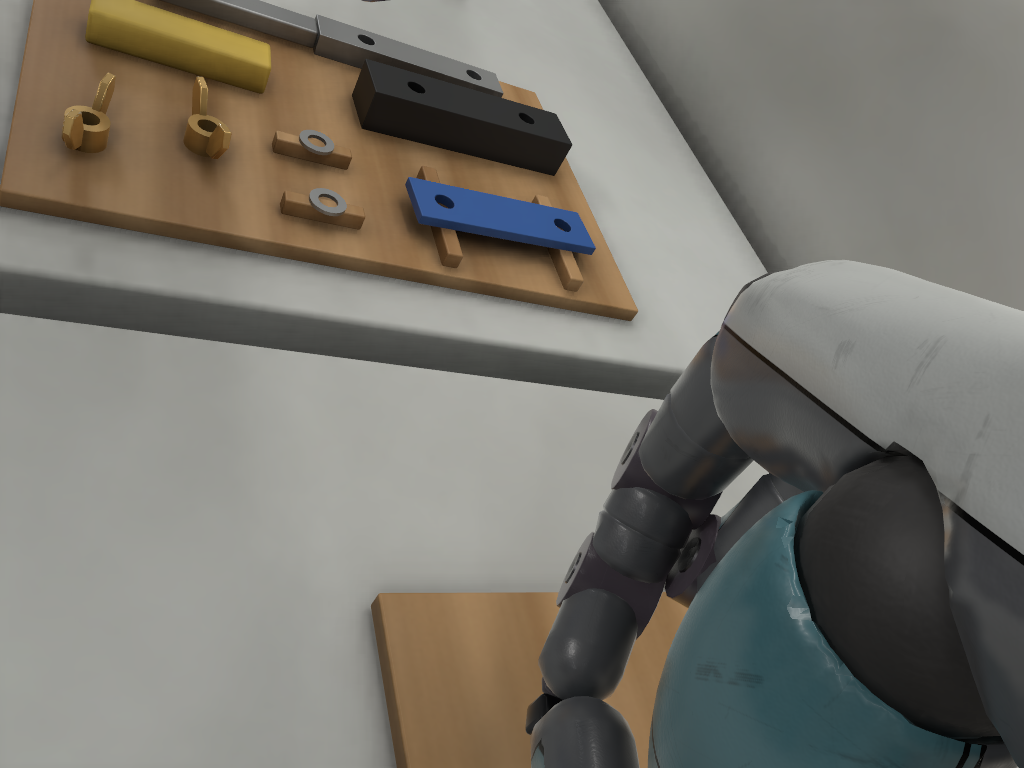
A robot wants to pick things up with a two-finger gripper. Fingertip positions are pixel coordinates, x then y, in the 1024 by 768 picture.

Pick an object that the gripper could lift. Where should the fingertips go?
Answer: [[302, 185], [338, 245]]

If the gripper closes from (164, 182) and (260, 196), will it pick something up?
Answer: No

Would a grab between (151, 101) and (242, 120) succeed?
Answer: Yes

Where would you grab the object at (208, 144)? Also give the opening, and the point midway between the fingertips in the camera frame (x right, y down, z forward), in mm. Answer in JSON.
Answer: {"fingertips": [[140, 123], [259, 145]], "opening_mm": 48, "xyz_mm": [-130, -105, 370]}

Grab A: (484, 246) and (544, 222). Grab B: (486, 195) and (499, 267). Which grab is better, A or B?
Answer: B

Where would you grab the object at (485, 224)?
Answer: [[462, 177], [506, 282]]

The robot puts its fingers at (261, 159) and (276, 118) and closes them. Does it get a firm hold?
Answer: No

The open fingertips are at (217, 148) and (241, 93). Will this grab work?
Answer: No

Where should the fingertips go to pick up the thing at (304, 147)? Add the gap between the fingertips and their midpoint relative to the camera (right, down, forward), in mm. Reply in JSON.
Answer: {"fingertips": [[300, 190], [317, 122]], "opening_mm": 60, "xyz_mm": [-92, -104, 400]}

